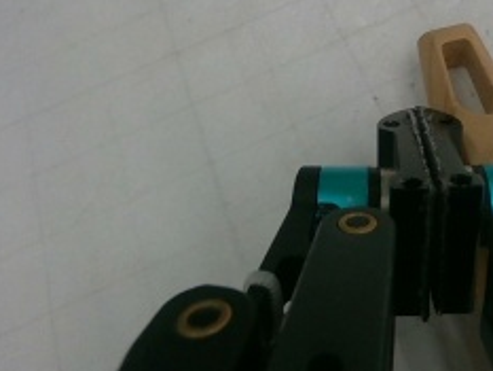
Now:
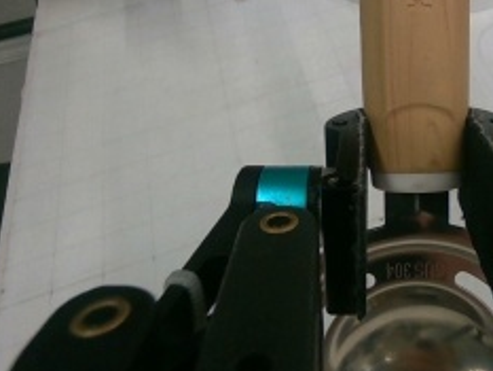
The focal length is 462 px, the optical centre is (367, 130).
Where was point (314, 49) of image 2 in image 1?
out of view
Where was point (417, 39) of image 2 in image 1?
moved
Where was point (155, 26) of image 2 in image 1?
out of view
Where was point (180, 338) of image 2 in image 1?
on the gripper
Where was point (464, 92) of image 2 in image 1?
moved
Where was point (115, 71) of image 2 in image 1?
out of view
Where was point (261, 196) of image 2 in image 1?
on the gripper
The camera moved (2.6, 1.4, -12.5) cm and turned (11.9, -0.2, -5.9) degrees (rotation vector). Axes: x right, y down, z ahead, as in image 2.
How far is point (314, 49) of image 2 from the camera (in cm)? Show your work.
In image 1: out of view, so can't triangulate
Estimated depth ≈ 29.1 cm
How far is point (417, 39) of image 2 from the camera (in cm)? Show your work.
In image 1: it moved, so can't triangulate
Estimated depth ≈ 9.6 cm
